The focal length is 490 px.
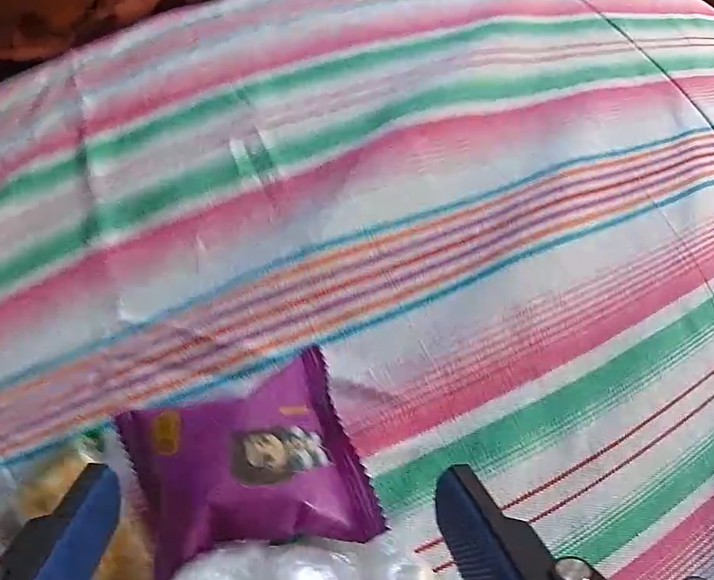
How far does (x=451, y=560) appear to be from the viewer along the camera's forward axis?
0.12 m

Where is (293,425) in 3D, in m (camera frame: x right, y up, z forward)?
(-0.015, -0.034, 0.118)

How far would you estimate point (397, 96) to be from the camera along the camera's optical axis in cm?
20.8

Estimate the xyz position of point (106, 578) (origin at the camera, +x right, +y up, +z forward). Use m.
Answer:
(-0.065, -0.077, 0.100)

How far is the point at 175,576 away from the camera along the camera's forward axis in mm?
91

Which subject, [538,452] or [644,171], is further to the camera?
[644,171]

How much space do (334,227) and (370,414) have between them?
6.8 centimetres

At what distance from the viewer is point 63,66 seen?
23.3cm

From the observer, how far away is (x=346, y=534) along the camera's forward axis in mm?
104

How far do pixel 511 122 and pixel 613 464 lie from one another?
14.6 centimetres

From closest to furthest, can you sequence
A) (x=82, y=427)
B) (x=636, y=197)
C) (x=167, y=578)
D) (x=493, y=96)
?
(x=167, y=578) < (x=82, y=427) < (x=636, y=197) < (x=493, y=96)

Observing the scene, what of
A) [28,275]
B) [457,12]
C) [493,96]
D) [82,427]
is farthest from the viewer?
[457,12]

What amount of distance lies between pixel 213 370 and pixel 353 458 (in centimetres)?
5.7

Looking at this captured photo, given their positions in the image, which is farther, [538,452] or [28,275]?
[28,275]

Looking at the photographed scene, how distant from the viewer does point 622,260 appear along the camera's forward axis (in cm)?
17.2

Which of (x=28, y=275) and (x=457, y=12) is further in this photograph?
(x=457, y=12)

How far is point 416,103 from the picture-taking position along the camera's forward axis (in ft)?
0.68

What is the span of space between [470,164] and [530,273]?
0.172ft

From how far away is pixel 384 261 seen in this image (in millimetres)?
167

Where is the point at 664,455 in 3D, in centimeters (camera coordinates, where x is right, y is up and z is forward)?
(10.8, -5.2, 13.5)

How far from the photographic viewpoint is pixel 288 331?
0.15 meters

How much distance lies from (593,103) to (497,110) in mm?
59
